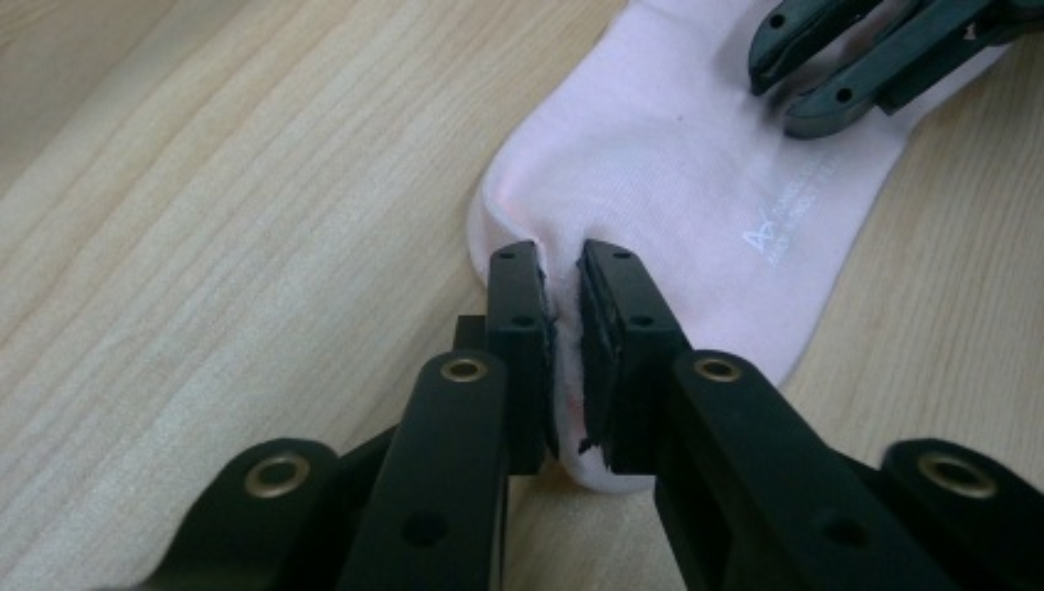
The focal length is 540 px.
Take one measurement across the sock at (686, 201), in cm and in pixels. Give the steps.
Real size: about 7.7 cm
Edge pixels: (542, 107), (829, 294)
Size in the image = sqrt((829 - 542)^2 + (294 - 107)^2) = 343 px
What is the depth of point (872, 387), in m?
0.121
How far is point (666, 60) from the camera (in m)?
0.133
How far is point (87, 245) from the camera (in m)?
0.107
